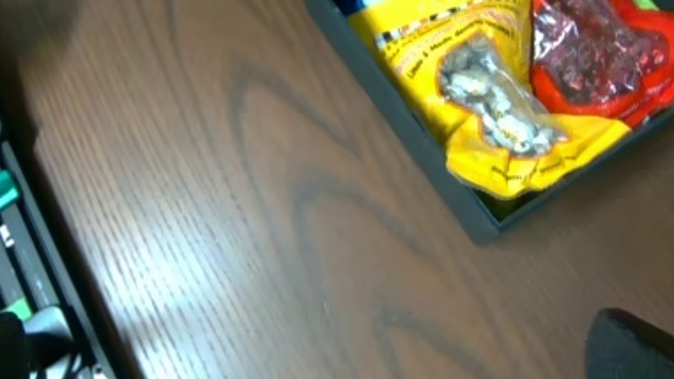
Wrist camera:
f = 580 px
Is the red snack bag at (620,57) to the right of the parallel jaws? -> yes
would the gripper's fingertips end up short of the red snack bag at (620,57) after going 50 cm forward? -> no
